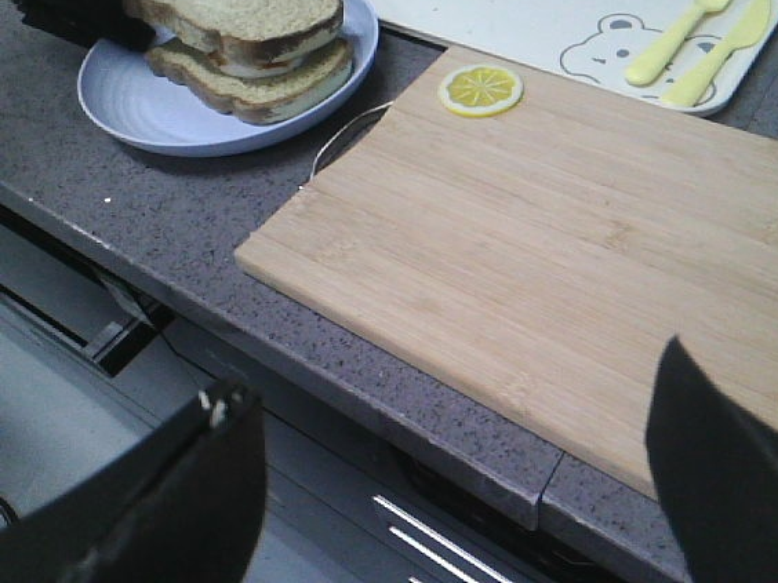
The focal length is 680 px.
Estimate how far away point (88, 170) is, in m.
0.482
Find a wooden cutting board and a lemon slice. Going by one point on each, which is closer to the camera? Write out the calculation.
Wooden cutting board: at (526, 251), depth: about 38.0 cm
Lemon slice: at (476, 90), depth: about 47.3 cm
Compare the depths: 38.0 < 47.3
Answer: wooden cutting board
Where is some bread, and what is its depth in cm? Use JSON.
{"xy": [265, 99], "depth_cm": 47.9}
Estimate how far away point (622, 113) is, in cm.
44.8
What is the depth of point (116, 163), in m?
0.484
